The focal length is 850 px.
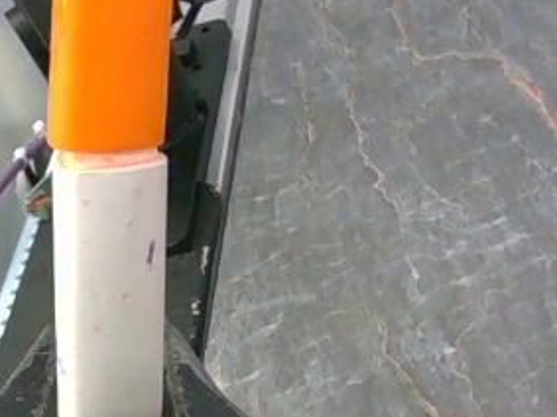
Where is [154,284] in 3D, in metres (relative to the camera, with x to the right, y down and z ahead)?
(-0.014, 0.008, 0.094)

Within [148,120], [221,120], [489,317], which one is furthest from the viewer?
[221,120]

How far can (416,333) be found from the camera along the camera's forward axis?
14.69 inches

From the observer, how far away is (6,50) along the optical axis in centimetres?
66.8

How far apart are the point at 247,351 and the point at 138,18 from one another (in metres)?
0.320

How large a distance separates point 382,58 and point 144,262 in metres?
0.429

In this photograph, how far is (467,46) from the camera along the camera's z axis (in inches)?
19.22

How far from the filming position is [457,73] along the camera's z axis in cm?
47.7

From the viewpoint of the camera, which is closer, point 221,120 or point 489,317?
point 489,317

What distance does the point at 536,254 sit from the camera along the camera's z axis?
382 mm

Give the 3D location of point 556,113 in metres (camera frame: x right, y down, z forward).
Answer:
(0.128, -0.045, 0.435)

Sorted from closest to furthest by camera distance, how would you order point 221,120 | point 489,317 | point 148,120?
point 148,120 → point 489,317 → point 221,120

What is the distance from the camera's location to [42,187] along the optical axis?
0.503 meters

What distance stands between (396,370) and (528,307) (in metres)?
0.058

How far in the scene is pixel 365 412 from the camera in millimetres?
353

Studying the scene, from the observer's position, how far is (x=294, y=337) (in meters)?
0.389

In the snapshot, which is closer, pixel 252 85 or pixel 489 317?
pixel 489 317

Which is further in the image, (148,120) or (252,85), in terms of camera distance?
(252,85)

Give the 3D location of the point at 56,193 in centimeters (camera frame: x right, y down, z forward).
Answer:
(-2.4, -0.2, 9.0)

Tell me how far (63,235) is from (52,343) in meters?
0.040

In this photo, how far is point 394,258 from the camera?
40.4 centimetres

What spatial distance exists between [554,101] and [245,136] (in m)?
0.161

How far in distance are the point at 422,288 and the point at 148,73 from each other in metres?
0.315
